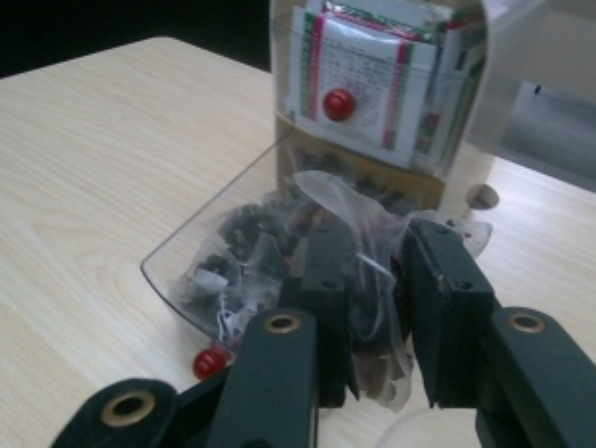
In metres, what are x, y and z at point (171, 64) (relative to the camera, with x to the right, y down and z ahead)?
(-0.168, -0.214, 0.593)

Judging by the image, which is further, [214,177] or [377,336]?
[214,177]

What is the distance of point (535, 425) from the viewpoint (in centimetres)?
5.2

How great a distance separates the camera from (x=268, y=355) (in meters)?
0.06

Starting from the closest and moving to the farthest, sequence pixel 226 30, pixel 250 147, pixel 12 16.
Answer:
pixel 250 147, pixel 12 16, pixel 226 30

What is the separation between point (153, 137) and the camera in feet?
1.50

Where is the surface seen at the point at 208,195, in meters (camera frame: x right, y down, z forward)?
(-0.077, -0.025, 0.388)

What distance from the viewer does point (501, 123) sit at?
1.039ft

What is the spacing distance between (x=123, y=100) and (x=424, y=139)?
1.340 ft

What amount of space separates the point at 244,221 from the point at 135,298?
0.10 metres

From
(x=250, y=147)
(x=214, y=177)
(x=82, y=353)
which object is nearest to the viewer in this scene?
(x=82, y=353)

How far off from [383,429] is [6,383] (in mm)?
215

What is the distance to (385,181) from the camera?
29.0 cm

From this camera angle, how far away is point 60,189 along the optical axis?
39.2 centimetres

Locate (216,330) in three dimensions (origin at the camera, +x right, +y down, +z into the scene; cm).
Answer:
(-4.3, 5.7, 23.6)

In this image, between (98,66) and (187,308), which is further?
(98,66)

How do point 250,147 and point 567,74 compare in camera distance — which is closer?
point 250,147

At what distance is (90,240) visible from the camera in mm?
345

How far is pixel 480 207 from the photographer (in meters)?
0.38

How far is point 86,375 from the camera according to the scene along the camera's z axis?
0.858 feet

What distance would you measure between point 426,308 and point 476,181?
0.27 meters

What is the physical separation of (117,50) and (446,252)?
0.65m

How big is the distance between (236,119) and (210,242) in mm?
246
